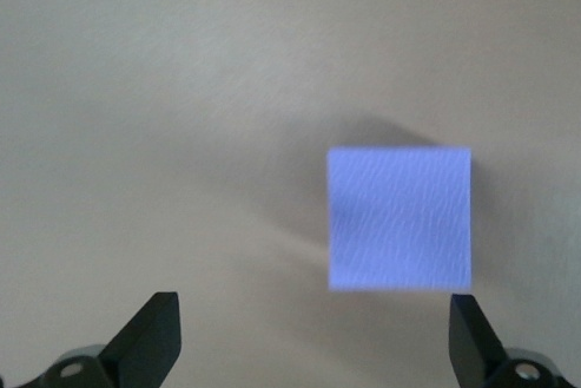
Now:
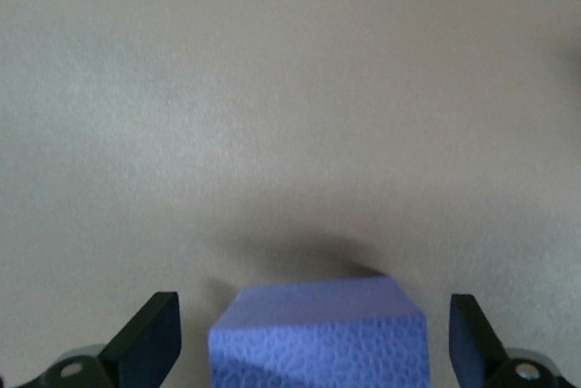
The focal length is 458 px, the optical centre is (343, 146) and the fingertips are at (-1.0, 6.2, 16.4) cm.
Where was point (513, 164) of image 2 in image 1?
[548, 69]
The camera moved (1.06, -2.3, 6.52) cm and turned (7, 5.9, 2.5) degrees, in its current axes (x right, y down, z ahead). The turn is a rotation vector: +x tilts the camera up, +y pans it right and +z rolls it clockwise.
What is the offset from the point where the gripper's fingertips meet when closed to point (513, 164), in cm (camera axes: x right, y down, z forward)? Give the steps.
In image 1: (548, 69)
Lens distortion: small
Without the rotation = (548, 69) rotated by (-7, -5.9, -2.5) degrees = (489, 120)
Shift in y = 120 − 164 = -44 px
Pixels from centre = 120 − 146 = -26 px
Depth = (focal length × move down − pixels from centre × move ahead) ÷ shift = (458 × (-2.3) − (-26) × 6.52) ÷ (-44) = (-1053.4 − (-169.52)) ÷ (-44) = -883.88 ÷ (-44) = 20.1 cm
Right of the camera = (x − centre x) × depth ÷ focal length = (513 − 343) × 20.1 ÷ 458 = 7.5 cm
Down from the camera = (y − centre y) × depth ÷ focal length = (164 − 146) × 20.1 ÷ 458 = 0.8 cm
Offset = (right, down, depth) − fingertips = (7.5, 0.8, 20.1) − (-1.0, 6.2, 16.4) = (8.5, -5.4, 3.7) cm
Would closing now pinch that exact spot? no
